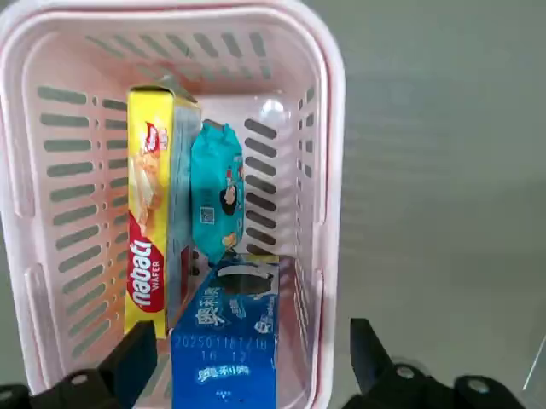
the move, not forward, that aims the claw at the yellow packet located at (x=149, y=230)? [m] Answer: left 0.086 m, then up 0.025 m
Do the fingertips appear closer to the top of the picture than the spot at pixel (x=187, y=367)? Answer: yes
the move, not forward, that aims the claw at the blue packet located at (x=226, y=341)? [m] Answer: left 0.017 m, then down 0.020 m
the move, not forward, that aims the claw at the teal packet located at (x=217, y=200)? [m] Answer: left 0.041 m, then up 0.044 m
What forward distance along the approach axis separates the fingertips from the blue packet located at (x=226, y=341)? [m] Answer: 0.018 m
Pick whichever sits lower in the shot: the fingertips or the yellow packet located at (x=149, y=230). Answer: the fingertips
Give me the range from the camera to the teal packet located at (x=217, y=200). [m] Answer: 0.288 m
